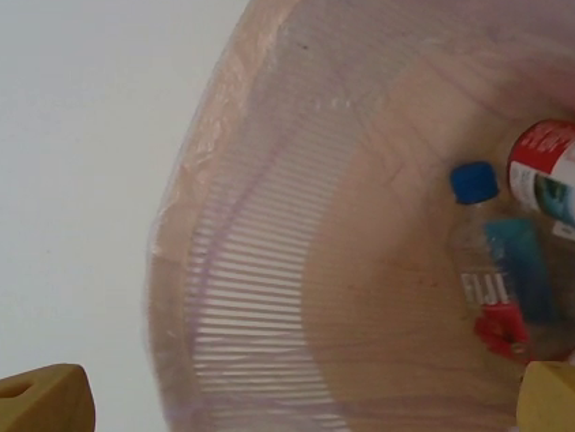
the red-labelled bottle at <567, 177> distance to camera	30.2 centimeters.
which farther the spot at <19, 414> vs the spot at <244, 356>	The spot at <244, 356>.
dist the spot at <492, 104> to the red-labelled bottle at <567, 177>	7.6 centimeters.
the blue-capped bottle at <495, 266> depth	36.3 centimeters.
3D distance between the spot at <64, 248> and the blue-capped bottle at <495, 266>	34.3 centimeters.
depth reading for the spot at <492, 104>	35.2 centimeters.
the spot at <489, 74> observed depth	32.3 centimeters.
